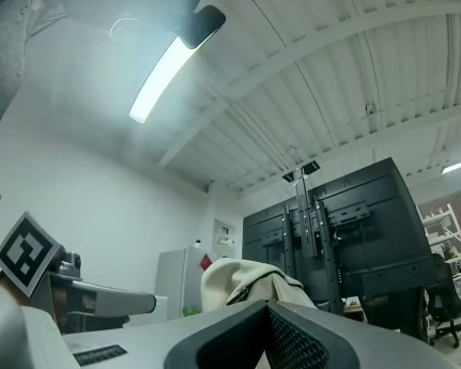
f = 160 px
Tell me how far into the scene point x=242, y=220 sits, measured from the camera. about 10.4 ft
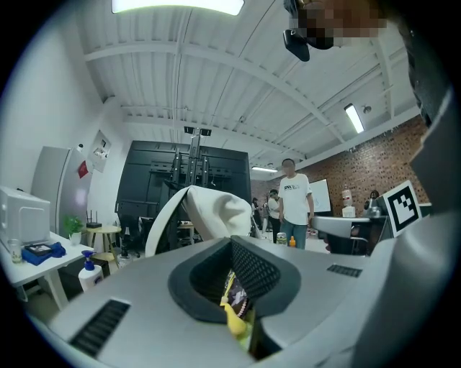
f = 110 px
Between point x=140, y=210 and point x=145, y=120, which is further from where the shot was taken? point x=145, y=120
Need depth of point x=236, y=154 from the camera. about 3.8 ft
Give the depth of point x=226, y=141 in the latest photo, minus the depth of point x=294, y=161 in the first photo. 2.0 ft
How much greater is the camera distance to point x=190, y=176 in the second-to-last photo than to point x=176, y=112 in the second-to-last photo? about 3.0 ft
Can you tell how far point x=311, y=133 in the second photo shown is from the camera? about 8.7 ft
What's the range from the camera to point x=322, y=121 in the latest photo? about 6.3 ft
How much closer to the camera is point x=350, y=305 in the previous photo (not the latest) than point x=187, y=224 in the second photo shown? 3.0 ft
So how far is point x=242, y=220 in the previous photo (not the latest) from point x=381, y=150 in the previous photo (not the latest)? about 9.7 ft
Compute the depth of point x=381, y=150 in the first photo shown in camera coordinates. about 6.9 ft
